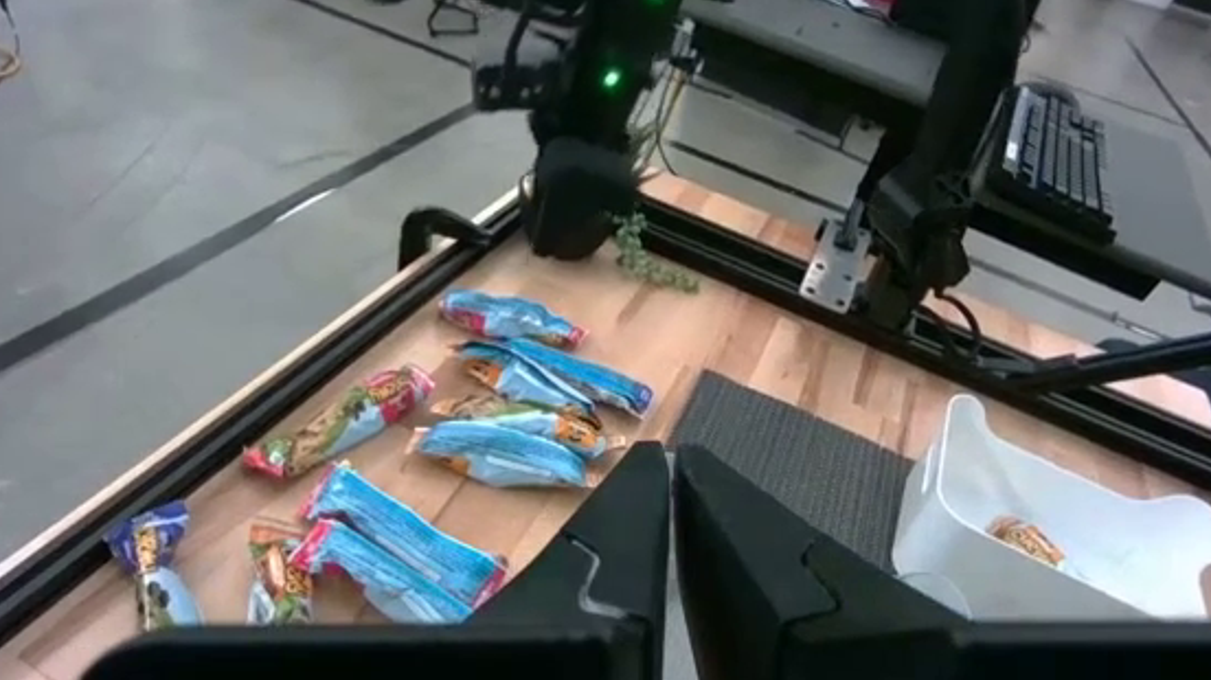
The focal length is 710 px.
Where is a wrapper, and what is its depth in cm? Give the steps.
Pixel: (382, 398)
Opposite edges: (259, 473), (426, 373)
Span in pixels = sqrt((426 - 259)^2 + (473 - 373)^2) = 195 px
Physical span: about 13.0 cm
Distance from the camera = focal length * physical span / span in pixels = 710 * 13.0 / 195 = 47.3 cm
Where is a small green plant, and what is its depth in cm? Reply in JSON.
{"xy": [639, 264], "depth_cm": 69.8}
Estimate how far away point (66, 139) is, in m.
2.138
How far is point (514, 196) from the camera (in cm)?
73.2
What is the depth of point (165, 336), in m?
1.630
